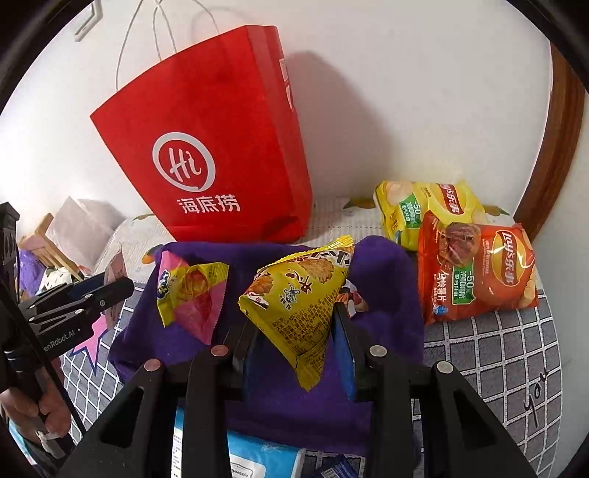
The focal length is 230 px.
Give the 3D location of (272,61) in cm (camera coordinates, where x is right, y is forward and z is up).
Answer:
(-2.5, 16.1, 18.1)

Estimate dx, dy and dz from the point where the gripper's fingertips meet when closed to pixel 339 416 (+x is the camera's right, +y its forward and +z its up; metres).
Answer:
(0.037, 0.041, -0.121)

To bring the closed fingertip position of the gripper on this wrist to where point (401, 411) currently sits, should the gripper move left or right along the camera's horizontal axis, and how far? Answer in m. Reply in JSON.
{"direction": "right", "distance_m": 0.028}

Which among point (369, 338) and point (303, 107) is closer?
point (369, 338)

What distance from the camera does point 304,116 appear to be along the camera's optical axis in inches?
10.81

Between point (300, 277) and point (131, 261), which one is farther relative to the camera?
point (131, 261)

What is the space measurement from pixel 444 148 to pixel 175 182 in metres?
0.384

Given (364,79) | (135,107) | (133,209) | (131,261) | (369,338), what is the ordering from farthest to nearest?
(133,209) → (131,261) → (364,79) → (135,107) → (369,338)

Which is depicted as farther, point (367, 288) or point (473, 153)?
point (473, 153)

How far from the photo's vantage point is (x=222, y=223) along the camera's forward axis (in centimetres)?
28.8

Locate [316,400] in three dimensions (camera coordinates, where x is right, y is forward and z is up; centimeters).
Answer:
(1.6, 18.5, -14.7)

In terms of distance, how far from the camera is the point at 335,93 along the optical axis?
0.244 metres

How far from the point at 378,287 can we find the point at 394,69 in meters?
0.274

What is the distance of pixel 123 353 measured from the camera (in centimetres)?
20.3

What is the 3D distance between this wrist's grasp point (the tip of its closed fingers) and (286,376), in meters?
0.120

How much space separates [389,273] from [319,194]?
0.201m

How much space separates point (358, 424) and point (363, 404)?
21mm

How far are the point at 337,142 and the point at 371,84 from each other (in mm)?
103

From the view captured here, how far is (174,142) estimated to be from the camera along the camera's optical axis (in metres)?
0.189

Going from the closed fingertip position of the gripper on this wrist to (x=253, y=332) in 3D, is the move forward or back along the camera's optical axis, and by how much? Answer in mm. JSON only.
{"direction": "back", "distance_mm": 41}

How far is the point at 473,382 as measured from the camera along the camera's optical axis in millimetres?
155

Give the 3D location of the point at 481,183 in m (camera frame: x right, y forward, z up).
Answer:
(0.334, 0.301, 0.122)

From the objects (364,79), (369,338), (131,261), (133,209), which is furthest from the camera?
(133,209)

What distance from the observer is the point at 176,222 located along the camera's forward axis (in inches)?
12.04

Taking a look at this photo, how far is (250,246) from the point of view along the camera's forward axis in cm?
27.9

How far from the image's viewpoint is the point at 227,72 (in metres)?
0.134

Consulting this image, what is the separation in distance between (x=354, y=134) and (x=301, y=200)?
0.127m
